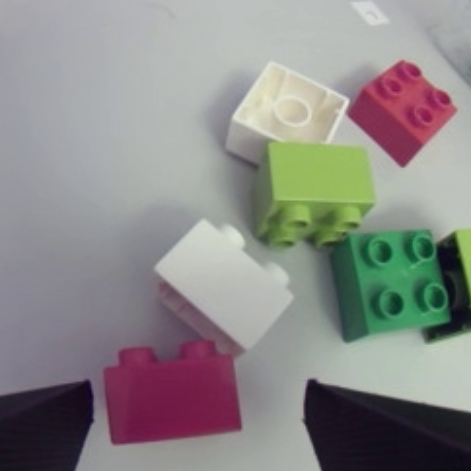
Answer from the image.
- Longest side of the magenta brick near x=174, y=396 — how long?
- I make the magenta brick near x=174, y=396 about 31 mm.
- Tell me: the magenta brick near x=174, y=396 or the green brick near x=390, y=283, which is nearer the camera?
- Closer: the magenta brick
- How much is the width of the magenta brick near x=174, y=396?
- Best guess: 19 mm.
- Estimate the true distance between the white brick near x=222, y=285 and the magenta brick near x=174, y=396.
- roughly 30 mm
